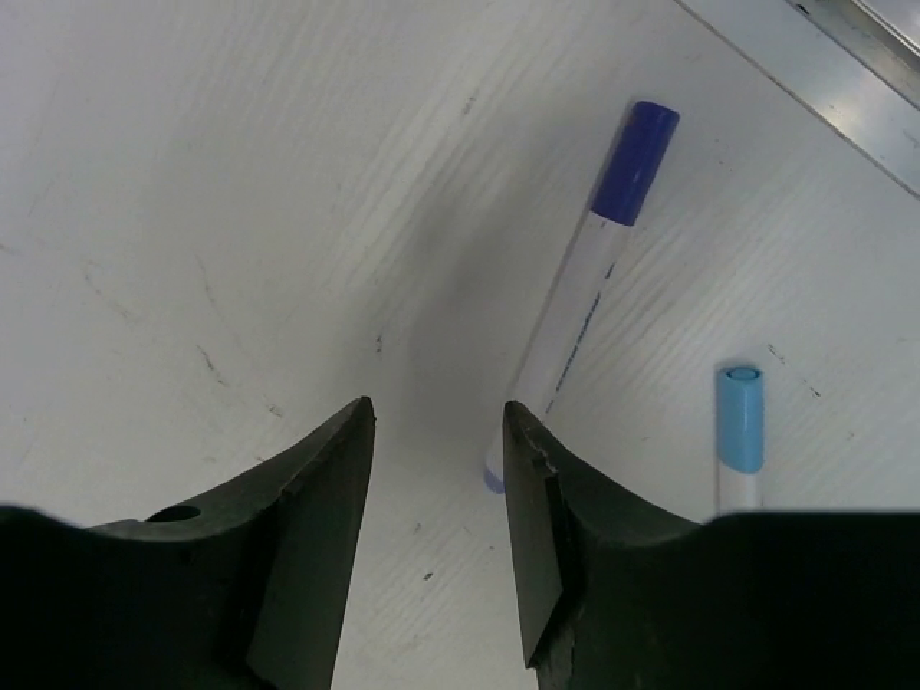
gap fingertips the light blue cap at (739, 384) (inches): 3.6
